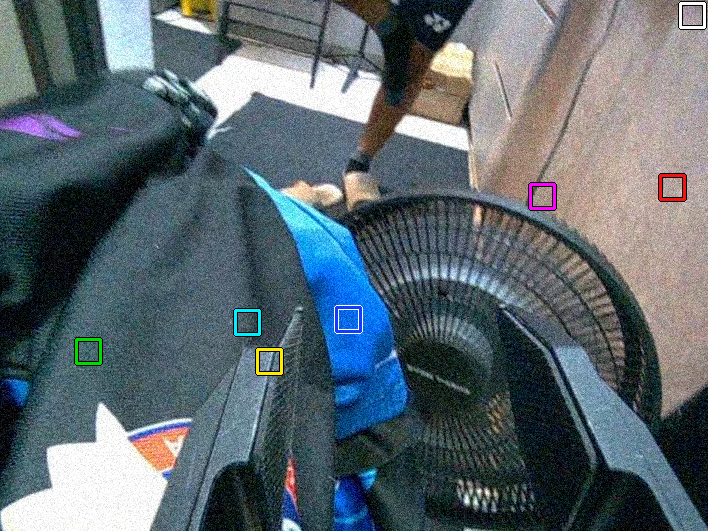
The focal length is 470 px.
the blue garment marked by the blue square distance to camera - 21.1cm
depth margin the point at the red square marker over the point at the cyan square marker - 38.9cm
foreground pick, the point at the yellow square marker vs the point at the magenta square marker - The point at the yellow square marker
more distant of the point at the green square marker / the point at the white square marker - The point at the white square marker
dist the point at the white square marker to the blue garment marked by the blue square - 62.9cm
